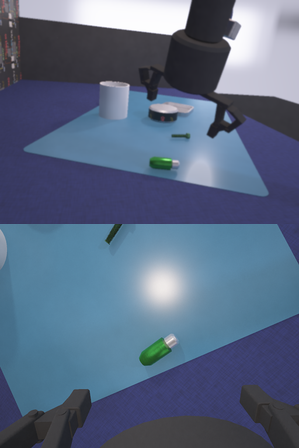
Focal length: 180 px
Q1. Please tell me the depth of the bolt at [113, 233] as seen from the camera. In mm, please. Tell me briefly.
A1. Somewhere near 221 mm.

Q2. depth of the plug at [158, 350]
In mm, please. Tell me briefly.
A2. About 206 mm.

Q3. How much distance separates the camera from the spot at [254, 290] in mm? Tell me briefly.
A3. Somewhere near 195 mm.

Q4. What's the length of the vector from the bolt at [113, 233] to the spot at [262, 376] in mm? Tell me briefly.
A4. Somewhere around 239 mm.

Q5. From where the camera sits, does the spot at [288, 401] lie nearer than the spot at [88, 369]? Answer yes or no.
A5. yes

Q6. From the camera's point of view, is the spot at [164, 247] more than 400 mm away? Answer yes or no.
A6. no

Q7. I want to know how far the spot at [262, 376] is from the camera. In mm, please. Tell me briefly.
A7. About 201 mm.

